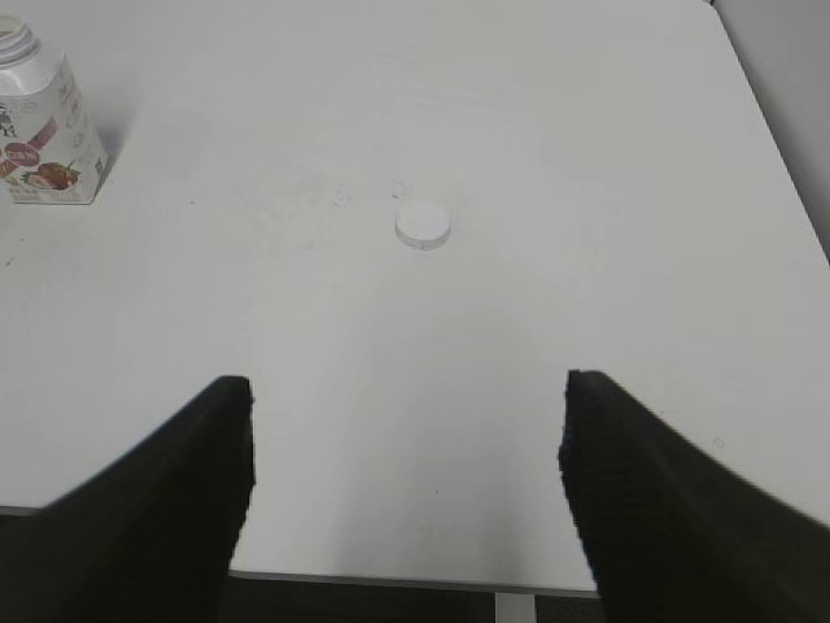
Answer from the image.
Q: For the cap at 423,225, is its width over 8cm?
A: No
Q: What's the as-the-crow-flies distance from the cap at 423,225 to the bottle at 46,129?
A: 24cm
